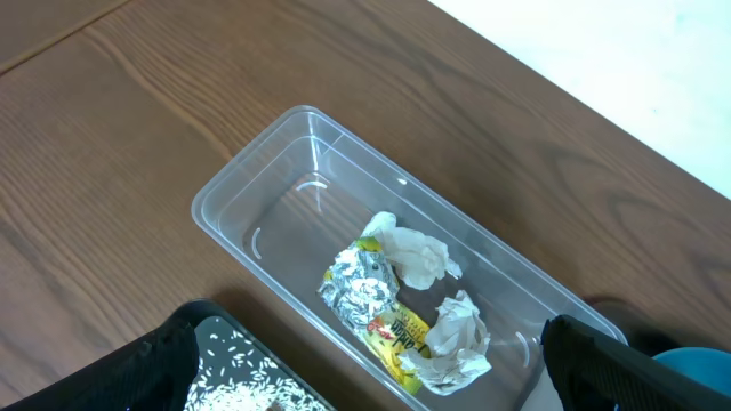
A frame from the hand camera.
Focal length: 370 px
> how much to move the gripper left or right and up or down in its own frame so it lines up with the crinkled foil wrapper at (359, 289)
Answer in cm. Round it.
1 centimetre to the left / 13 centimetres down.
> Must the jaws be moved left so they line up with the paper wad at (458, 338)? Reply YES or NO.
NO.
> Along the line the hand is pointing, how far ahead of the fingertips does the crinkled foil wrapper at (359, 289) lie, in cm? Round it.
18 centimetres.
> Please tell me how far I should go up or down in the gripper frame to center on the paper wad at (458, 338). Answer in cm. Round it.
Move 17 centimetres down.
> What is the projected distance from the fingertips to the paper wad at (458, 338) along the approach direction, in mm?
165 millimetres.
